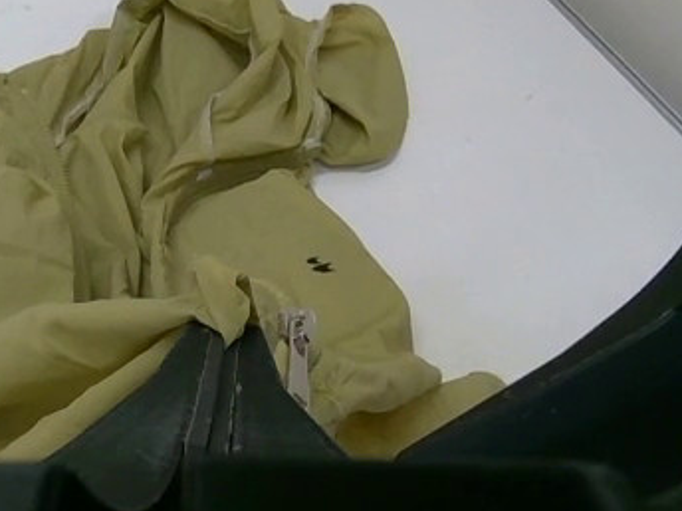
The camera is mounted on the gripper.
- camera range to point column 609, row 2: 796 mm
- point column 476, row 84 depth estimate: 663 mm
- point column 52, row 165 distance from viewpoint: 472 mm
